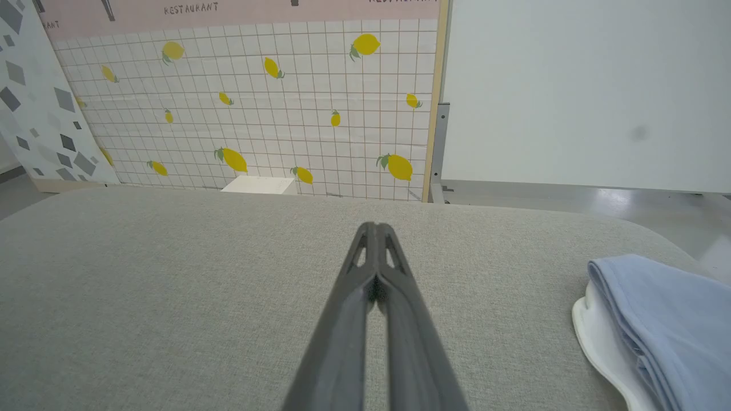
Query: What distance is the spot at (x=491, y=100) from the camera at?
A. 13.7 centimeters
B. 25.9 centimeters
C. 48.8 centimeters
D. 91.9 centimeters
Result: D.
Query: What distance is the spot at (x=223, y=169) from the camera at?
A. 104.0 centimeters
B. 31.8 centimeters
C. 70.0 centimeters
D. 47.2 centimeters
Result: A.
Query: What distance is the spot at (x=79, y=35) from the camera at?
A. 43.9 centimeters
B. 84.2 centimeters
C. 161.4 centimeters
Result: B.
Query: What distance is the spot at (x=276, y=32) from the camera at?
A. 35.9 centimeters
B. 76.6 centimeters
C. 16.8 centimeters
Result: B.
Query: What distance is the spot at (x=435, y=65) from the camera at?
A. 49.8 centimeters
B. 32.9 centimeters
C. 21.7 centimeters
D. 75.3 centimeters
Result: D.
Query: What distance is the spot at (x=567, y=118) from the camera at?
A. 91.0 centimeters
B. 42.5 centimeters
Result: A.
